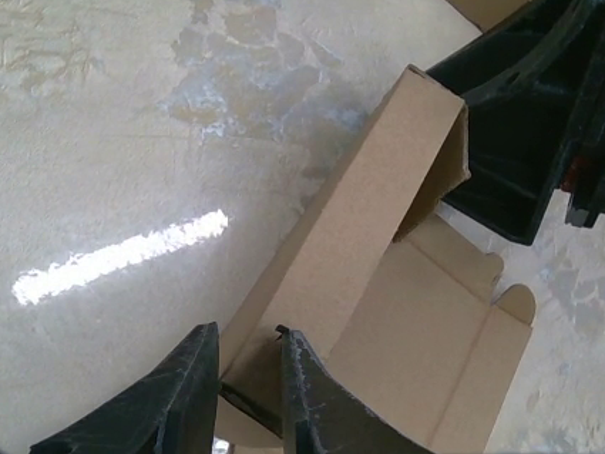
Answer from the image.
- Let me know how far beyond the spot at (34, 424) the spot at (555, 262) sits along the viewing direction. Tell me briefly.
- 137 millimeters, approximately.
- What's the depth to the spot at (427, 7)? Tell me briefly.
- Somewhere near 327 millimeters.
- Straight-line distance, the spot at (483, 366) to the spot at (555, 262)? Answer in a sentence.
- My estimate is 86 millimeters.
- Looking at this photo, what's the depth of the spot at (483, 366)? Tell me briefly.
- 281 millimeters.
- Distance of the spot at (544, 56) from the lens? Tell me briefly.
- Maybe 177 millimeters.
